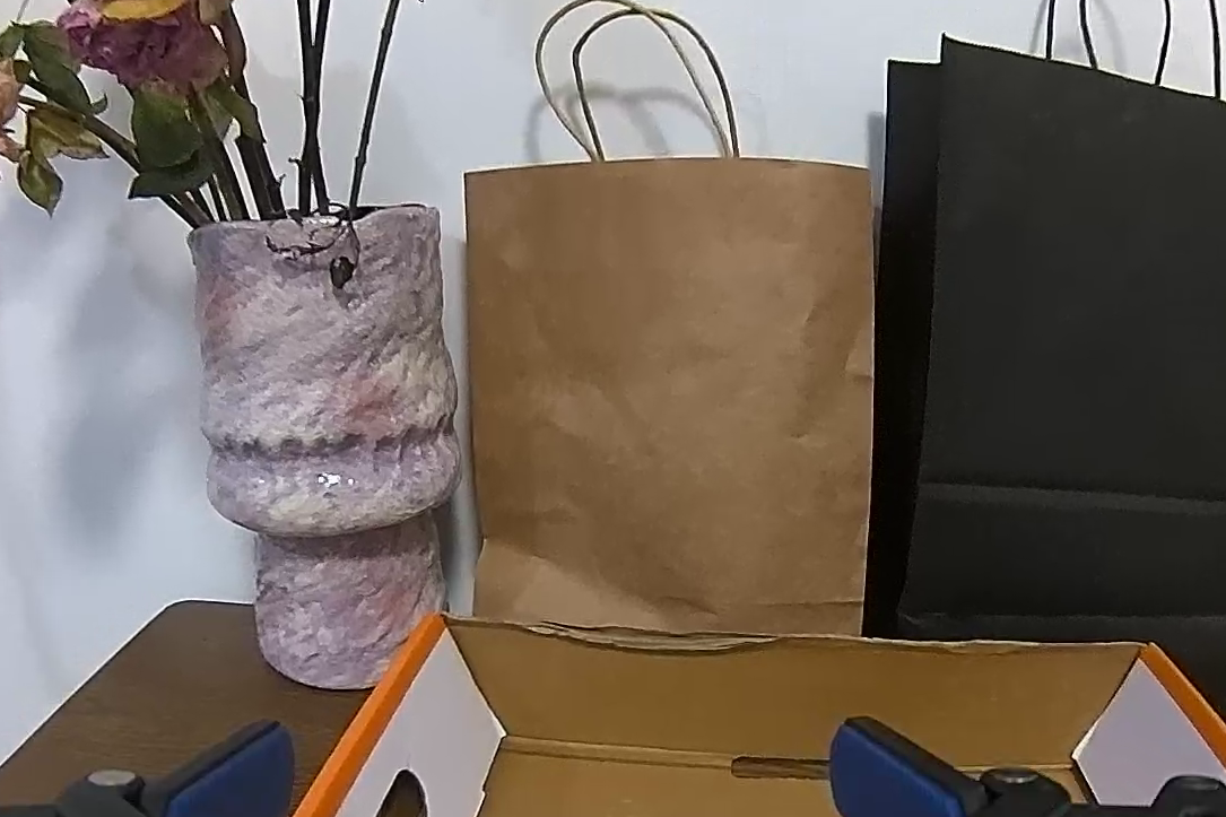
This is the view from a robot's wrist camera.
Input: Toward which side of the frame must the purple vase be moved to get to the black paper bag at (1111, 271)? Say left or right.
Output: Right
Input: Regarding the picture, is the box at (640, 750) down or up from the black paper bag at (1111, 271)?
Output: Down
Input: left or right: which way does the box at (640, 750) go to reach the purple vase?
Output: Left
